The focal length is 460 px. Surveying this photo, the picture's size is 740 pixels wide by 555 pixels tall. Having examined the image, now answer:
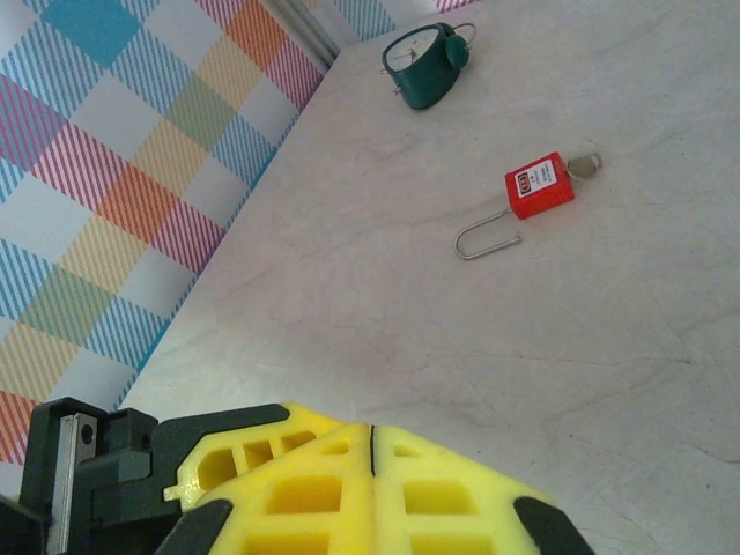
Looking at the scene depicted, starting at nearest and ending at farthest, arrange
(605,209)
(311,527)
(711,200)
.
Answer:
1. (311,527)
2. (711,200)
3. (605,209)

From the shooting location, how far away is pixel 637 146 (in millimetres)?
341

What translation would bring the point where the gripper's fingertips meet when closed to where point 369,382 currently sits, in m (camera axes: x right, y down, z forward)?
(0.003, 0.053, 0.294)

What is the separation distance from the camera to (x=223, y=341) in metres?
0.563

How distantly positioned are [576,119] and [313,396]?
1.110 feet

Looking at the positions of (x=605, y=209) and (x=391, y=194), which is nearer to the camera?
(x=605, y=209)

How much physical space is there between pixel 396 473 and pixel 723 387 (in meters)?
0.250

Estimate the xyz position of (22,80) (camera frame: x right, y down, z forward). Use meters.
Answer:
(-0.427, -0.248, 0.562)

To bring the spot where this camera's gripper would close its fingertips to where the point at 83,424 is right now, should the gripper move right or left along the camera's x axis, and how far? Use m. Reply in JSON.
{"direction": "left", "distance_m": 0.088}

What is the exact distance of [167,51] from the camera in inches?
26.32

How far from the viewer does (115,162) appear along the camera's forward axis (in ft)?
2.113

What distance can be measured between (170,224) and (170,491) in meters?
0.652

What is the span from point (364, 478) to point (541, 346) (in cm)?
26.9

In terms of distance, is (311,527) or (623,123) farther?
(623,123)

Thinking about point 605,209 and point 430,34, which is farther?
point 430,34

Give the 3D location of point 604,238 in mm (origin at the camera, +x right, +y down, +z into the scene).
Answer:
(170, -28, 320)

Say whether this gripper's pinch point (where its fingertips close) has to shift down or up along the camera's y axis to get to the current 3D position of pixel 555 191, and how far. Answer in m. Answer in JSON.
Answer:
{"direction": "up", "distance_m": 0.102}

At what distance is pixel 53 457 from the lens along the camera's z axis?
129mm

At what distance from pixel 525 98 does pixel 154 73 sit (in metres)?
0.530

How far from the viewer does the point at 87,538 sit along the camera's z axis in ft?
0.386

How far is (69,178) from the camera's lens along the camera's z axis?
2.002 feet

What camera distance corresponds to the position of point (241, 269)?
0.627 m

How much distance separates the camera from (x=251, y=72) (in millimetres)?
760

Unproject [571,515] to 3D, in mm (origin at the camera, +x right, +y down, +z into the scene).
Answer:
(115, 131, 250)

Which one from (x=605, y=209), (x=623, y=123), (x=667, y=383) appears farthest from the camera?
(x=623, y=123)

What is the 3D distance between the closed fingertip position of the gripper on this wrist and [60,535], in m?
0.091

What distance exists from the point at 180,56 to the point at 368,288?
505mm
